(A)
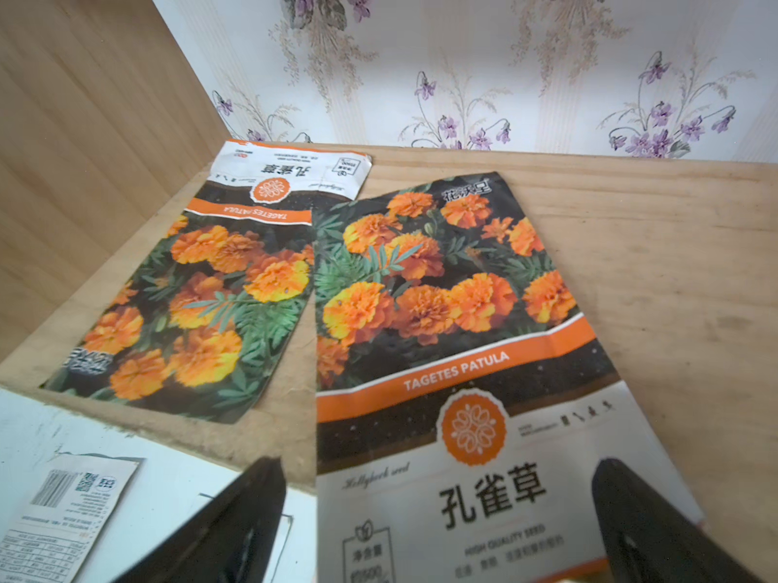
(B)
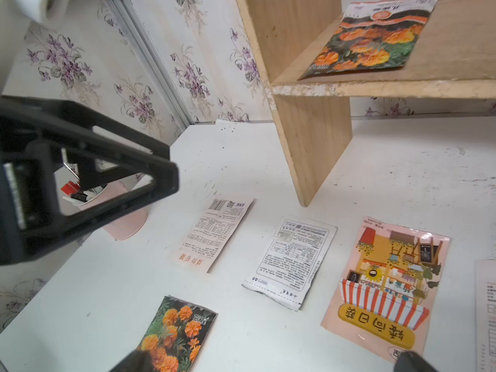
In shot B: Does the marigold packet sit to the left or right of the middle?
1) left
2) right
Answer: 2)
